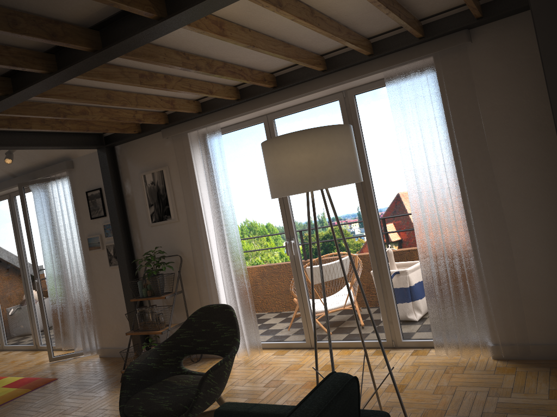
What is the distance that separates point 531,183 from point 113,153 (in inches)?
160

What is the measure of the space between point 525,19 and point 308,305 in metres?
2.91

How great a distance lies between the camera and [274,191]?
2.28 metres

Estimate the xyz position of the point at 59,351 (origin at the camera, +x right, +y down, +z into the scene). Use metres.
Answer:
(-2.70, 2.01, 5.93)

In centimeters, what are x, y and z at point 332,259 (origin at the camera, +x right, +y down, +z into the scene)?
(48, 65, 436)

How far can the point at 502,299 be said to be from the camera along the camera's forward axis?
3409 mm

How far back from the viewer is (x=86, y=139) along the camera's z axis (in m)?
5.05

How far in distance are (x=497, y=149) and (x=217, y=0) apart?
2.26 m

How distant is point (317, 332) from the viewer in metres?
4.48

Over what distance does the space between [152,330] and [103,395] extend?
2.24 ft

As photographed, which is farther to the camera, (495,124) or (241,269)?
(241,269)

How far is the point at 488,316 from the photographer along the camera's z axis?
11.4 ft

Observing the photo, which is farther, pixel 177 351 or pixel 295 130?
pixel 295 130

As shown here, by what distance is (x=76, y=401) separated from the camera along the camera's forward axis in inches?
170

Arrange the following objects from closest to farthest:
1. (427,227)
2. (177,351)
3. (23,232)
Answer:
(177,351) < (427,227) < (23,232)

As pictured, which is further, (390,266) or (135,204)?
(135,204)

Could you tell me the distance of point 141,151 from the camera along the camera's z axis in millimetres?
5140

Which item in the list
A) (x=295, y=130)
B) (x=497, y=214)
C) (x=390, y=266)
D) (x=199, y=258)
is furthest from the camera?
(x=199, y=258)

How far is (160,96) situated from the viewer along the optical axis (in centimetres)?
414

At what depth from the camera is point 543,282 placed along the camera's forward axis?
3300 millimetres

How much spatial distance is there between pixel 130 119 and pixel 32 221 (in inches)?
102

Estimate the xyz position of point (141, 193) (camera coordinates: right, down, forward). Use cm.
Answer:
(-147, 5, 519)

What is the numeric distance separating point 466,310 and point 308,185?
81.2 inches
